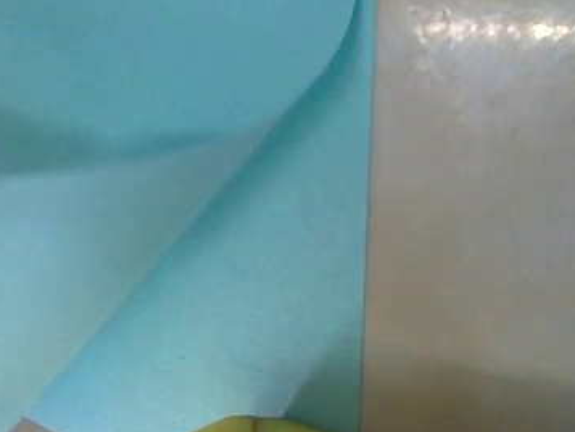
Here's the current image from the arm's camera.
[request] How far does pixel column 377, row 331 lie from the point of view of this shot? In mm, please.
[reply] 78 millimeters.
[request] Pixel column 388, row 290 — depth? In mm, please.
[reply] 76 millimeters.
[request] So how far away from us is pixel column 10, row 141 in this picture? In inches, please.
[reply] 4.3 inches.
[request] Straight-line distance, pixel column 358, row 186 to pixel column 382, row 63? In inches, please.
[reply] 0.6 inches.
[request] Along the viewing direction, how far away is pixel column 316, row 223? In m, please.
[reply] 0.079 meters.
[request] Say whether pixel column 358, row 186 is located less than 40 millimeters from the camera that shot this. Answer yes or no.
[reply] No.
